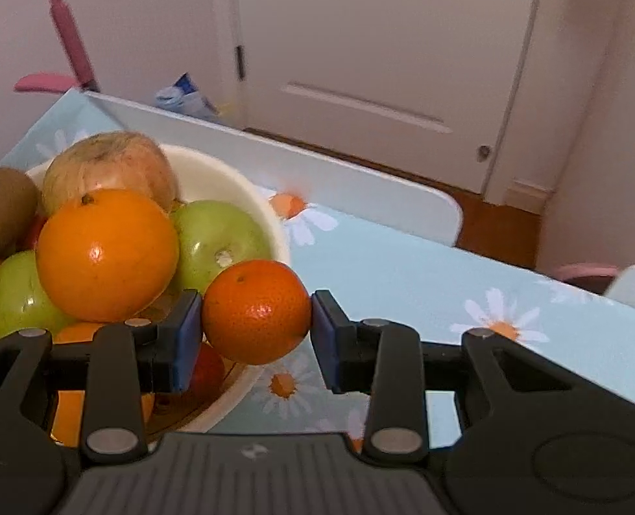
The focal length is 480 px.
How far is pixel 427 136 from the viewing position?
1.276 metres

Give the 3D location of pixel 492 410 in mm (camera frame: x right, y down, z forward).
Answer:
(27, 24, 69)

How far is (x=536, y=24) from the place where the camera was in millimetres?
906

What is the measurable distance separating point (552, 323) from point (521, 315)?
2.0 centimetres

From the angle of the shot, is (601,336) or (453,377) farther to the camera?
(601,336)

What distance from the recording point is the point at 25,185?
230 mm

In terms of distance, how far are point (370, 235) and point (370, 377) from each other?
0.184m

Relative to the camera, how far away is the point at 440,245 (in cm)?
27.8

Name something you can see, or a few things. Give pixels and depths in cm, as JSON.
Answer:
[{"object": "large orange", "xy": [107, 254], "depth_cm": 16.8}, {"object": "small mandarin", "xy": [256, 311], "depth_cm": 12.9}, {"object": "green apple", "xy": [21, 297], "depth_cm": 18.8}, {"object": "daisy tablecloth", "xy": [537, 306], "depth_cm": 25.5}, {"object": "yellowish apple", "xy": [110, 171], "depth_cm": 21.8}, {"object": "cream bowl", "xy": [226, 176], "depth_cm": 26.4}]

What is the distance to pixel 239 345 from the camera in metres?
0.131

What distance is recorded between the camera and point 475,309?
0.255 m

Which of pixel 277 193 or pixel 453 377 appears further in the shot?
pixel 277 193

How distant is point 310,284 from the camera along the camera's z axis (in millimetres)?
265

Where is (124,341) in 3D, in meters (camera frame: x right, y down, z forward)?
(-0.037, 0.017, 0.089)

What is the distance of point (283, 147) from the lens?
27.5cm

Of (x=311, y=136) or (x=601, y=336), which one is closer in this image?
(x=601, y=336)

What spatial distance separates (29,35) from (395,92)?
2.923 ft

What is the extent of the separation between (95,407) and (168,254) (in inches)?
4.90
